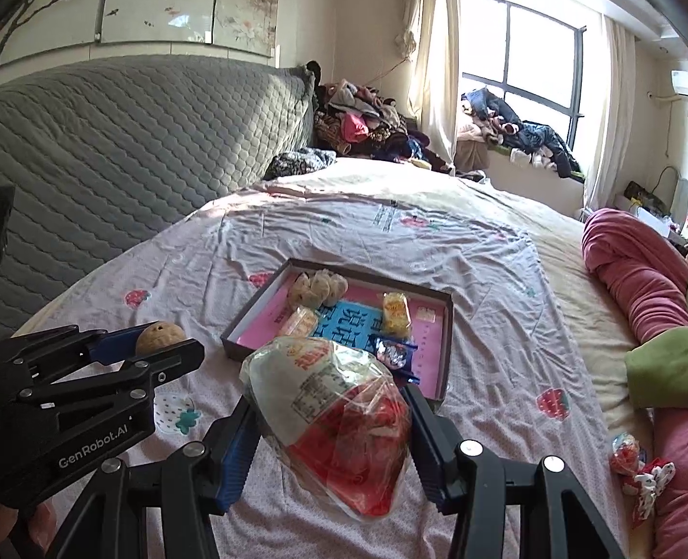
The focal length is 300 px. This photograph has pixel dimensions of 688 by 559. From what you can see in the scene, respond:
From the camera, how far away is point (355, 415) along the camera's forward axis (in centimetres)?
7.8

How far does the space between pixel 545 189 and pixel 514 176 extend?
13.49 inches

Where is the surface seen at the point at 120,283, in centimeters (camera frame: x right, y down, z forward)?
(-46.2, -0.7, 48.8)

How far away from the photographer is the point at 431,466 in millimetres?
70

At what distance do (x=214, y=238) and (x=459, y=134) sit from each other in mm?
2353

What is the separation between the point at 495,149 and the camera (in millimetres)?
2280

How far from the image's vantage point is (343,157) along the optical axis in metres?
1.720

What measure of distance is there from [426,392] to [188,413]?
0.301 metres

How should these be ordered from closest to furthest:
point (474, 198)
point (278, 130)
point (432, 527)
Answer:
point (432, 527) → point (474, 198) → point (278, 130)

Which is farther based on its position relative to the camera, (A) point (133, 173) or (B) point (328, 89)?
(B) point (328, 89)

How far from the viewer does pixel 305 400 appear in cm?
8.4

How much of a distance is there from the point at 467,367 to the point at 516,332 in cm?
14.9

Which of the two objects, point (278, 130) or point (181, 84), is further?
point (278, 130)

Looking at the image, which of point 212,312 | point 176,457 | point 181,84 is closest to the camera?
point 176,457

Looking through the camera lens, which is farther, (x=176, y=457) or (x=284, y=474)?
(x=284, y=474)

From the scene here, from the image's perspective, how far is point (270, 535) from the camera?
18.5 centimetres

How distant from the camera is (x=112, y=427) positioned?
0.071m

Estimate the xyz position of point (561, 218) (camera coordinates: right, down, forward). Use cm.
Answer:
(114.2, -35.8, 123.2)

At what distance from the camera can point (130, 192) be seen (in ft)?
2.099

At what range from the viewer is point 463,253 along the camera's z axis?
0.672 meters

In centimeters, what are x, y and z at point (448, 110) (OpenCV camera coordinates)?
(88.8, -146.2, 211.6)

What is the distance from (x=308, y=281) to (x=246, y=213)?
421 millimetres

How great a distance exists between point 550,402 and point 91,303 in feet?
2.683
